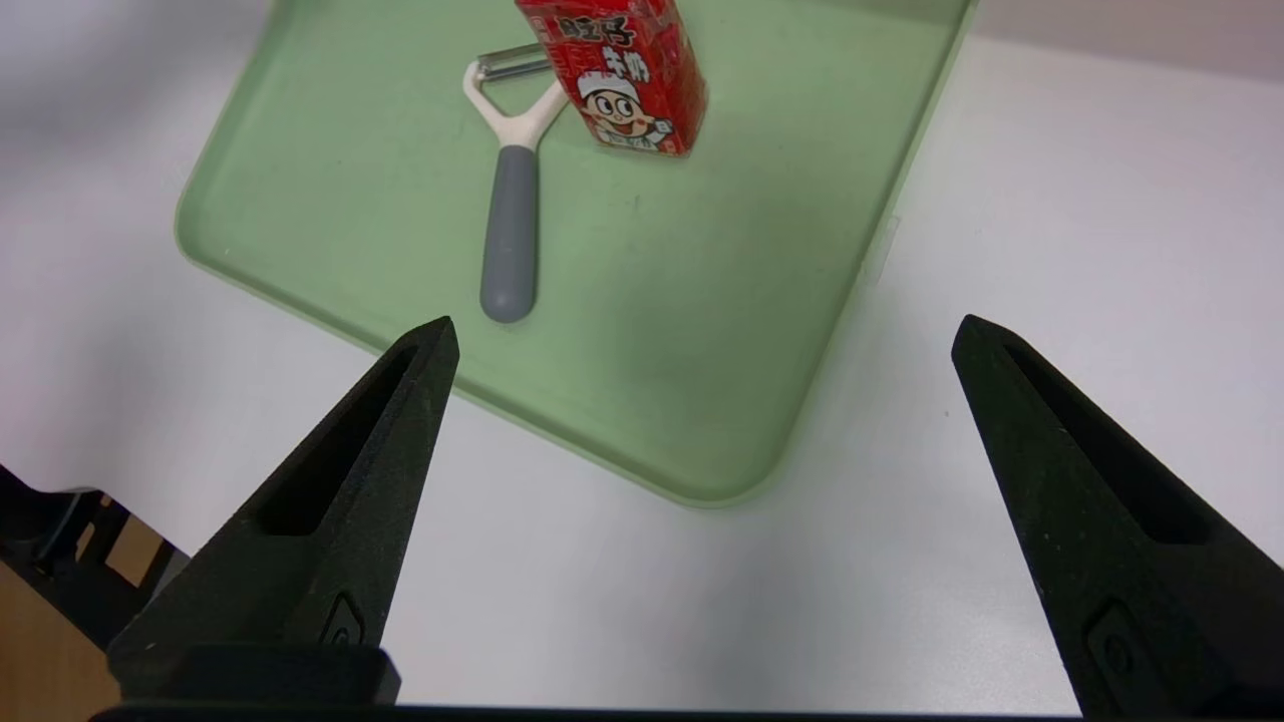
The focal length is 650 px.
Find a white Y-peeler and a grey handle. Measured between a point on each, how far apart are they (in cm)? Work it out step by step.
White Y-peeler: at (510, 264), depth ≈ 29.2 cm
Grey handle: at (515, 197), depth ≈ 30.1 cm
Difference across the image ≈ 3.3 cm
Depth difference = 30.1 - 29.2 = 0.9 cm
Total distance = √(difference across the image² + depth difference²) = √(3.3² + 0.9²) = 3.4 cm
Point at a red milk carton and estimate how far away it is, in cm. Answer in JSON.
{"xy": [617, 43], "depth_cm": 23.3}
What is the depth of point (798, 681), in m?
0.241
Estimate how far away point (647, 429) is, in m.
0.277
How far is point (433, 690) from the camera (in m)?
0.285
